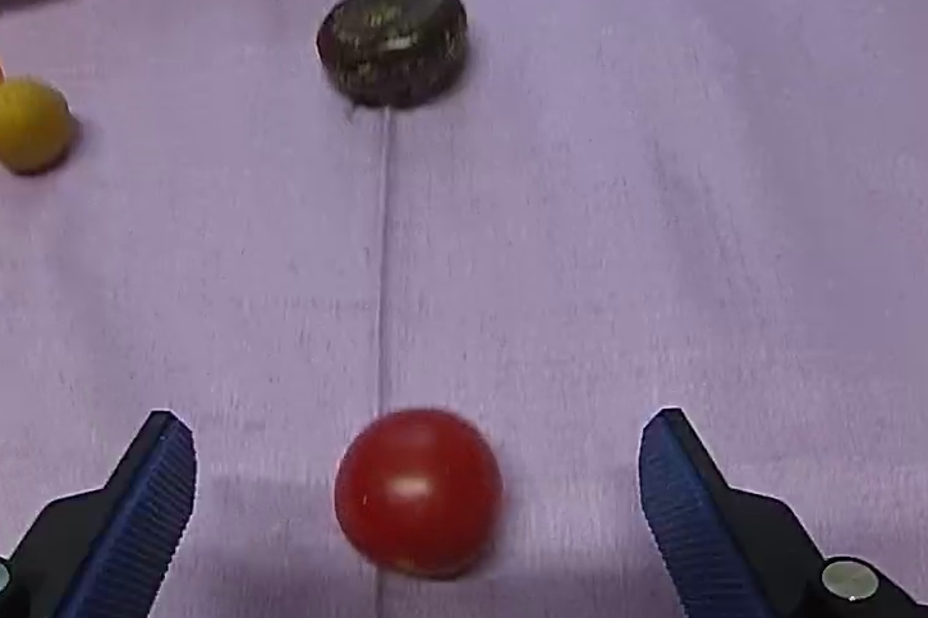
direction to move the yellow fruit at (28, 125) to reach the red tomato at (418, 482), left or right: right
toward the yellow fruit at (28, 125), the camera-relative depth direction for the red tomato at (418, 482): farther
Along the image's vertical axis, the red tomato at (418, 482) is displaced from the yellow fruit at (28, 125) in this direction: down.
